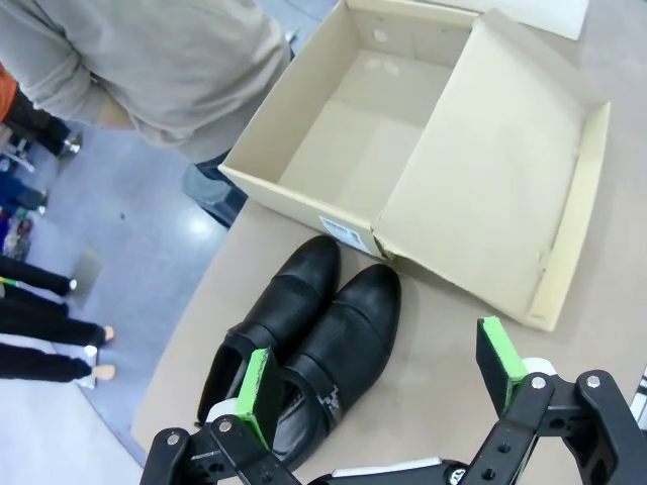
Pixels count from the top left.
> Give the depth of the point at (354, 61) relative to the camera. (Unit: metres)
0.55 m
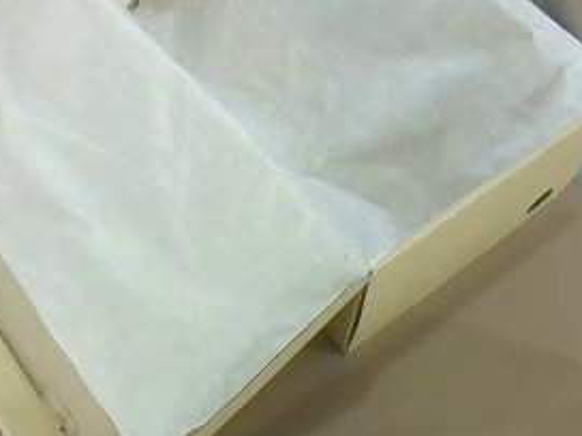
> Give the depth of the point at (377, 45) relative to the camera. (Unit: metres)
0.49 m
